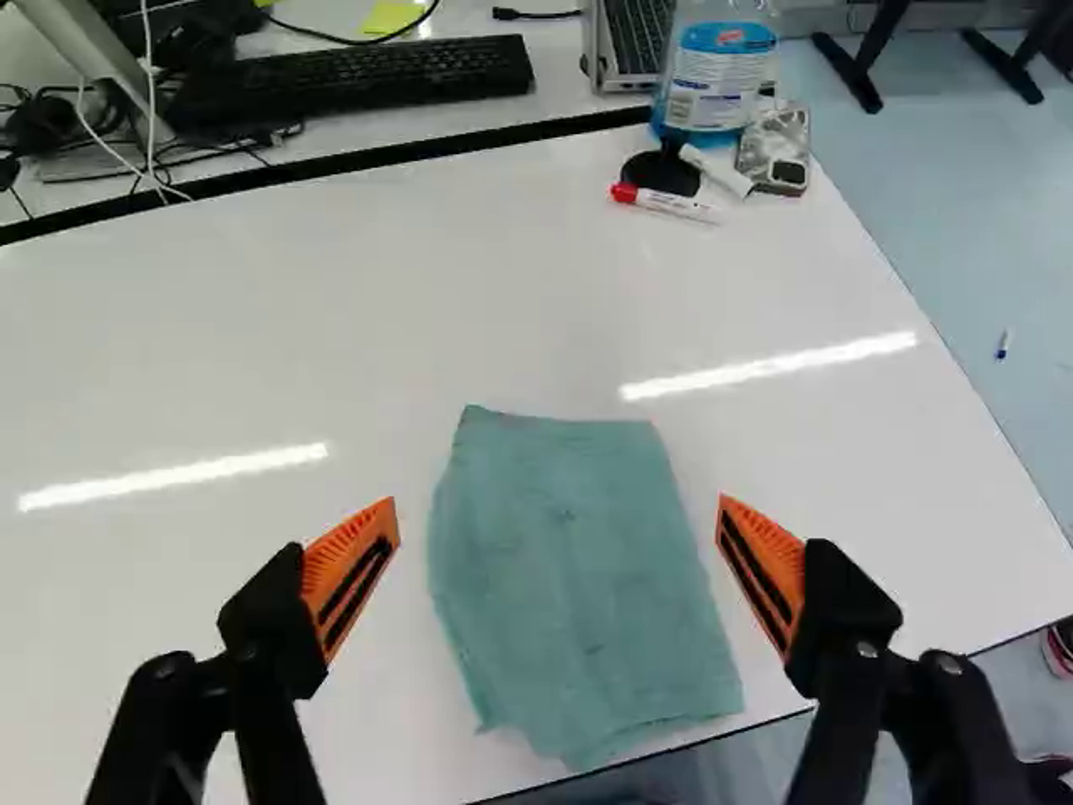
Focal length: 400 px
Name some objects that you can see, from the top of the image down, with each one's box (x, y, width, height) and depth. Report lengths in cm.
black keyboard: [605, 0, 69, 75]; 51.8 cm
clear plastic bottle: [652, 0, 126, 148]; 37.4 cm
silver laptop: [583, 0, 93, 94]; 50.4 cm
black keyboard: [166, 35, 367, 96]; 46.5 cm
white marker: [679, 144, 75, 56]; 42.8 cm
white marker: [610, 183, 109, 40]; 41.2 cm
teal cloth: [429, 406, 314, 364]; 26.5 cm

